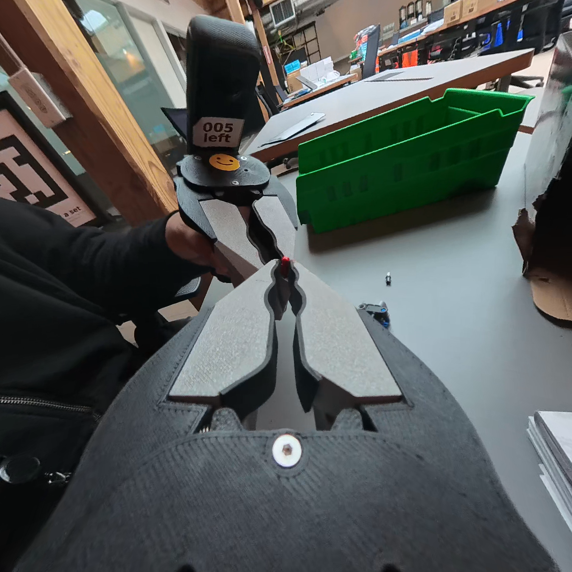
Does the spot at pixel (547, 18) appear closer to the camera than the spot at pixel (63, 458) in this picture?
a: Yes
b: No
b
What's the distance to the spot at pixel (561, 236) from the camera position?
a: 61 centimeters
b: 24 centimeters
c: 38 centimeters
b
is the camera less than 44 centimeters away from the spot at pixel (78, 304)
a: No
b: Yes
b
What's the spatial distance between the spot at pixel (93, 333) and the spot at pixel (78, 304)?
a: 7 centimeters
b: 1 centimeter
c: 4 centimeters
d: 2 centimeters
c
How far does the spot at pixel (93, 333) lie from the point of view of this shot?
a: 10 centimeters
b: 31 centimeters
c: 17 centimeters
b
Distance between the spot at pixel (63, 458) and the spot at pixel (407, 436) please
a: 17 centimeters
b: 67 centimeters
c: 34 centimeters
c
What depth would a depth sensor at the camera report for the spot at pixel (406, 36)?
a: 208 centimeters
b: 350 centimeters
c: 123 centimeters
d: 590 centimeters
b
